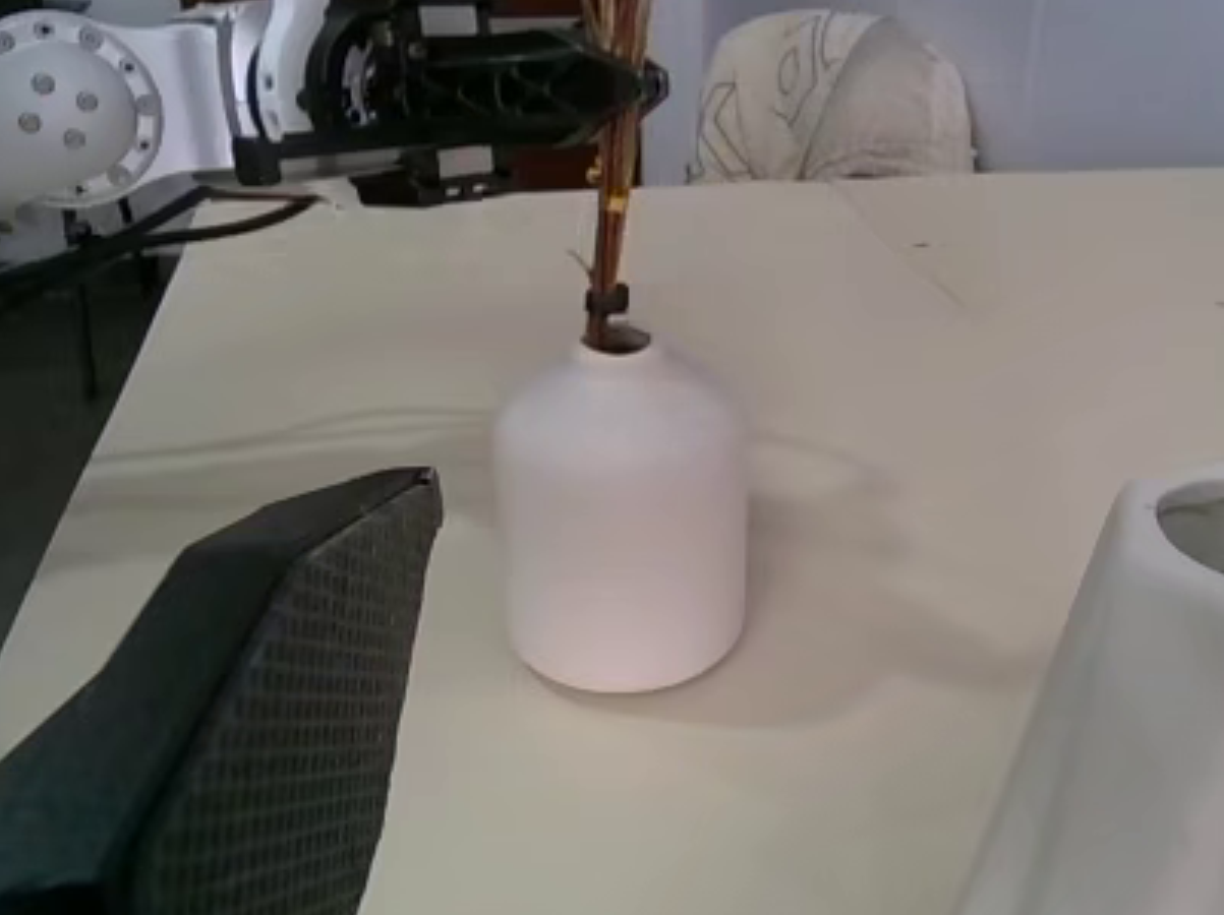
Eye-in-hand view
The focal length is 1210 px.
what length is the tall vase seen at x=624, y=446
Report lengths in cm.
10.1
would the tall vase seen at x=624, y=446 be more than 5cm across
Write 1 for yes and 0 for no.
1
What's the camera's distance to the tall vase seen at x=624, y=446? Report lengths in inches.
13.1
